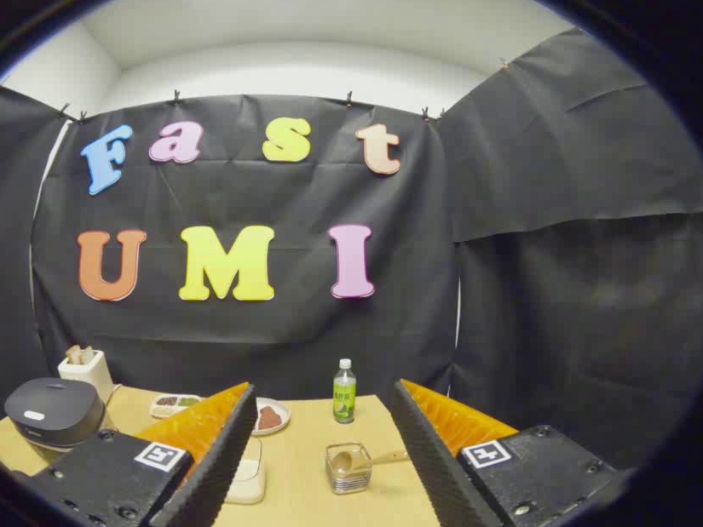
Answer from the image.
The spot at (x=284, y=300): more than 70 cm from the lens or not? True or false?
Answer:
true
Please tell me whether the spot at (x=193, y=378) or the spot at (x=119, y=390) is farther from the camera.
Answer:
the spot at (x=193, y=378)
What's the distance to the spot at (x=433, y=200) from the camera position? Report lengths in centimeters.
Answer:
115 cm
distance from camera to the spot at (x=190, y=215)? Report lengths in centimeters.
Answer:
91 cm
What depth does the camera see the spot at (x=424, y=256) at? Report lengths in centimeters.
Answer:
110 cm
